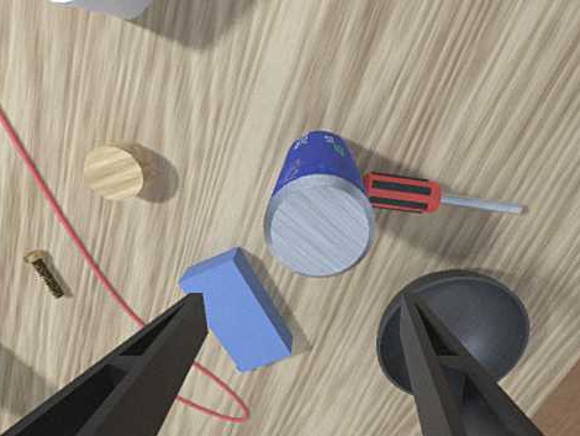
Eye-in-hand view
In the gripper's camera frame, the direction toward the spot at (6, 321) is down.
In the gripper's camera frame, the direction toward the bowl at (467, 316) is down.
Lining the jaws up with the cylinder near (120, 169) requires a translation of 14.6 centimeters left and 0.4 centimeters up.
With respect to the gripper tips, the lateral displacement of the bolt is 23.7 centimeters left.
The lateral and vertical move bringing the gripper in line with the can near (320, 209) is 0.1 centimeters right and 0.7 centimeters up.
